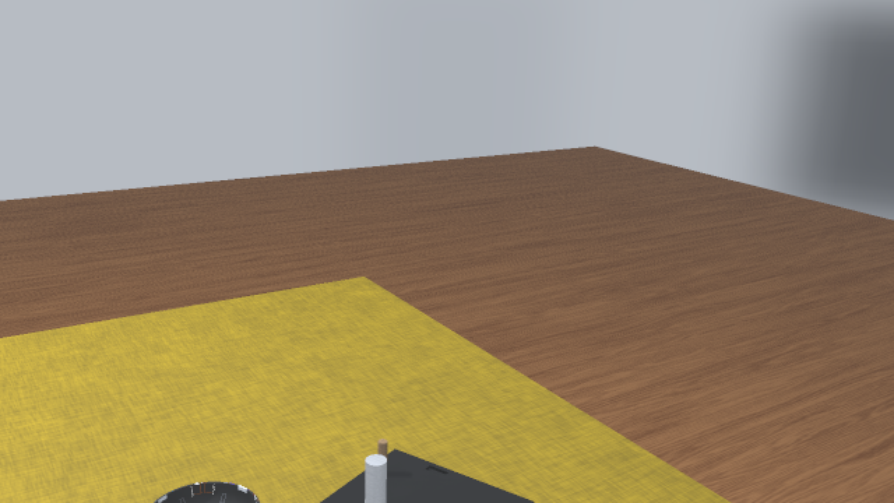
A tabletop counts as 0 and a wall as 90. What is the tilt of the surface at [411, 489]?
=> About 0 degrees
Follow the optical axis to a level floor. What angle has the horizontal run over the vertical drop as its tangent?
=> About 73 degrees
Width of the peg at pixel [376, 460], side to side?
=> About 1.8 centimeters
